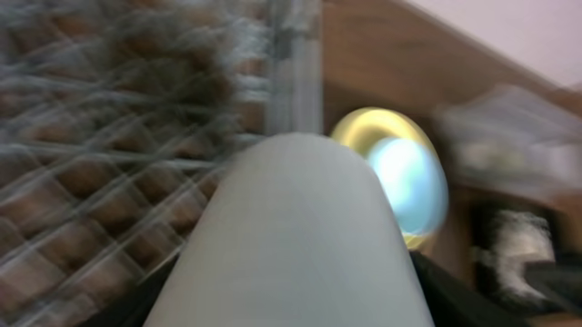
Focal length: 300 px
Operator: Quick one: lateral offset from the jaws to the yellow plate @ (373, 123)? Answer in millimetres.
Robot: It's 110 millimetres to the right.
Operator: how much further does the gripper need to advance to be level with the yellow plate
Answer in millimetres.
Robot: Around 317 millimetres forward.
